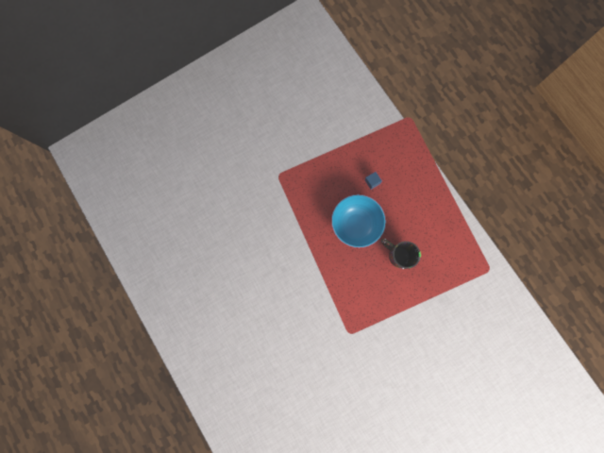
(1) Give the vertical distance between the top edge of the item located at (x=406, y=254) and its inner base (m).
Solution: 0.08
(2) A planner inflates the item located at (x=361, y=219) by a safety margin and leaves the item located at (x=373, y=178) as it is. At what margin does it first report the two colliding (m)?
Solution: 0.04
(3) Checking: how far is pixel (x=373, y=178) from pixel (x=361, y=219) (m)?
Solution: 0.12
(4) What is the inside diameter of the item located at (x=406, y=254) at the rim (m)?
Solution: 0.06
